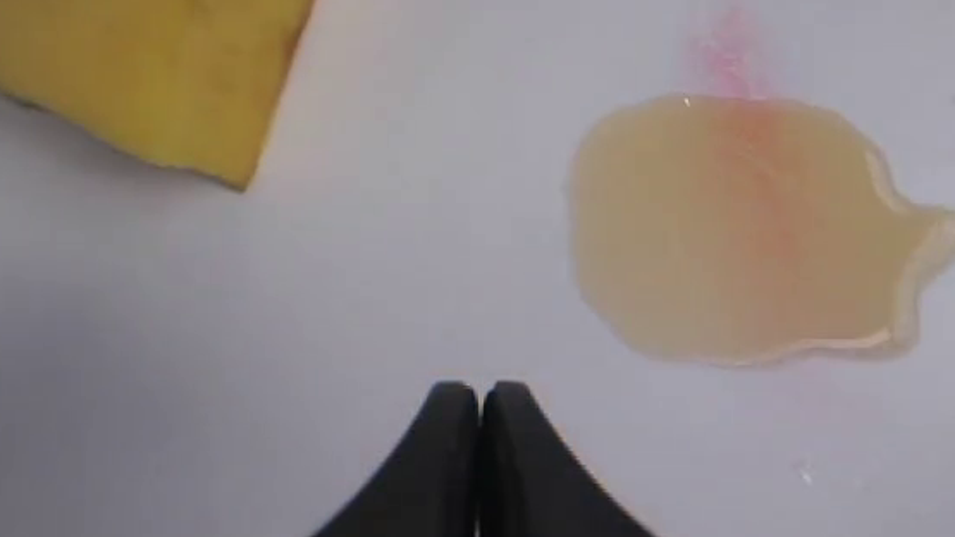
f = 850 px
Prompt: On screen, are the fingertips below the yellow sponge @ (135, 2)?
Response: Yes.

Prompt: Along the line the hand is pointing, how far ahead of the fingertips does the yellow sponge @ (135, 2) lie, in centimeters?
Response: Looking down the gripper's axis, the fingertips are behind the yellow sponge @ (135, 2) by 13.6 centimeters.

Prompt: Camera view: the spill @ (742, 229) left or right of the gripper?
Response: Relative to the end effector, the spill @ (742, 229) falls on the right.

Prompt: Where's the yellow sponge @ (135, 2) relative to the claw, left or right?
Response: To line up with the yellow sponge @ (135, 2), the gripper must shift left.

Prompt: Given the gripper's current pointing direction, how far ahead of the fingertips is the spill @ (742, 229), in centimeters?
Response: In the gripper's forward direction, the gap from the tips to the spill @ (742, 229) measures 14.4 centimeters.

